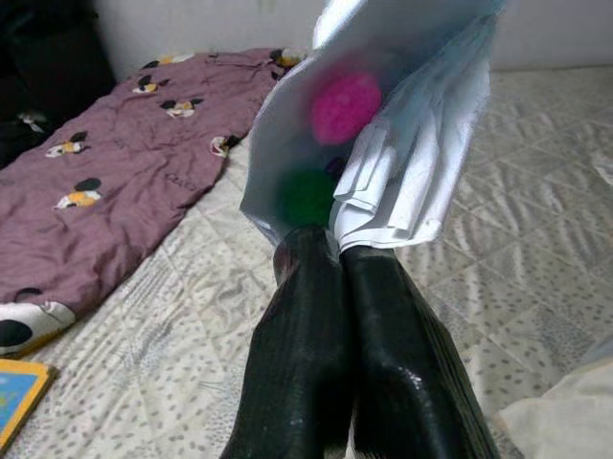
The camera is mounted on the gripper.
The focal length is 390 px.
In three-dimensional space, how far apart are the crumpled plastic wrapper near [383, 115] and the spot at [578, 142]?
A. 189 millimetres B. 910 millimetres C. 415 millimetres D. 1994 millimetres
B
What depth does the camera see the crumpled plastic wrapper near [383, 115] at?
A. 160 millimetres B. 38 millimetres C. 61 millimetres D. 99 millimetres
D
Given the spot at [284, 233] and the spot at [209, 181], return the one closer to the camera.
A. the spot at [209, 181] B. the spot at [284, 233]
B
